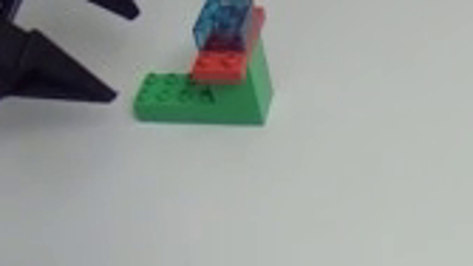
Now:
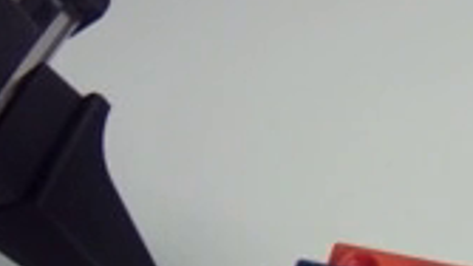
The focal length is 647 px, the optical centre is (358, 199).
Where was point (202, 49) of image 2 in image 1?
[305, 11]
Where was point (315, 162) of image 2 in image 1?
[407, 95]
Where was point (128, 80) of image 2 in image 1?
hidden
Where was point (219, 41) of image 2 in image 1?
[319, 5]
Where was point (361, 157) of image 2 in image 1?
[445, 91]
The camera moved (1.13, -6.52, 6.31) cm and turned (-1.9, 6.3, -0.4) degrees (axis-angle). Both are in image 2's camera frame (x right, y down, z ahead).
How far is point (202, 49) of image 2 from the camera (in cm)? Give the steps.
Same point in image 1: (305, 11)
Lens distortion: too large to triangulate
Depth by eye ≈ 43.3 cm
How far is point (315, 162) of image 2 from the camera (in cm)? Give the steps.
Same point in image 1: (407, 95)
Lens distortion: small
With the camera's turn undone = (407, 95) rotated by (1.9, -6.3, 0.4) degrees = (337, 73)
Parallax in y = 73 - 162 = -89 px
Pixels from centre = 73 - 199 = -126 px
Depth = (focal length × move down - pixels from centre × move ahead) / parallax = (647 × (-6.52) - (-126) × 6.31) / (-89) = (-4218.44 - (-795.06)) / (-89) = -3423.38 / (-89) = 38.5 cm
